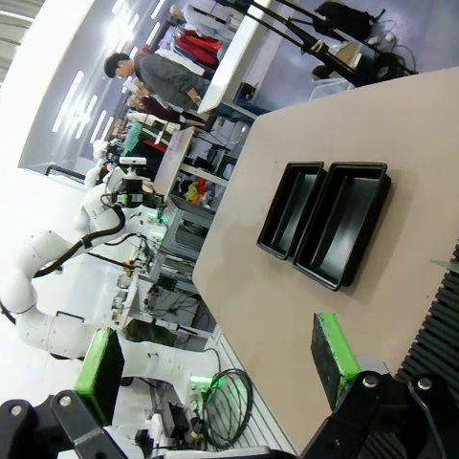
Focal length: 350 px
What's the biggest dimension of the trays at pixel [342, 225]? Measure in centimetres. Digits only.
19.0
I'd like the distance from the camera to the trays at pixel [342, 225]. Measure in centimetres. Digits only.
52.9
